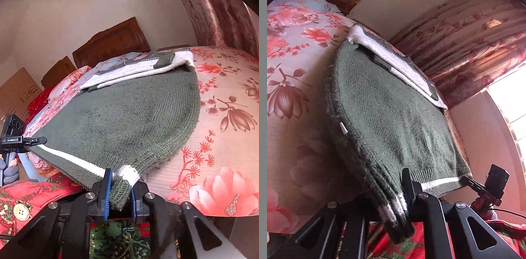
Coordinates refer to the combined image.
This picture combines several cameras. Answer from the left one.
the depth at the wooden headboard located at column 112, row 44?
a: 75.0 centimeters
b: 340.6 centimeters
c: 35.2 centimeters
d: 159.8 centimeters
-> d
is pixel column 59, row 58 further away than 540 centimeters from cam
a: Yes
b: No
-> b
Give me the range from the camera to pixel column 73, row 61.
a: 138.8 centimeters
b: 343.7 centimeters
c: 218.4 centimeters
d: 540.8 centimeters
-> c
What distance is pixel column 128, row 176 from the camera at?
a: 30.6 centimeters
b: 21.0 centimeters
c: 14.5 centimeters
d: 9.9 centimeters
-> d
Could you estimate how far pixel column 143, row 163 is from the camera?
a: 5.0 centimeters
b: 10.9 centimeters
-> b
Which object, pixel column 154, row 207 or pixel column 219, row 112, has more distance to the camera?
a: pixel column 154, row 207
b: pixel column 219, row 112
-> b
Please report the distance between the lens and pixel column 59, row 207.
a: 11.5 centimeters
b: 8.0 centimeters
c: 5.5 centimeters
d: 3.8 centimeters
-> c
